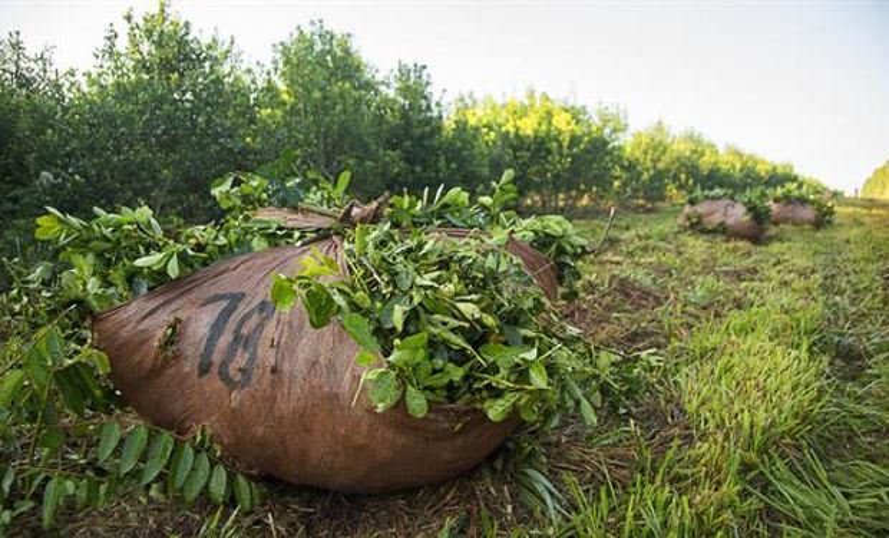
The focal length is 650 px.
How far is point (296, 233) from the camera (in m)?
1.882
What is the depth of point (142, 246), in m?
1.782
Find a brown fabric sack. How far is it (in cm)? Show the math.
Location: (283, 379)
Edge pixels: (93, 323), (493, 448)
Span in pixels = sqrt((493 - 93)**2 + (448 - 323)**2) = 419 px
Actual span ~ 100.0 cm
Distance from the camera = focal length * actual span / span in pixels = 650 * 100.0 / 419 = 155.1 cm
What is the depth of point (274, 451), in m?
1.541
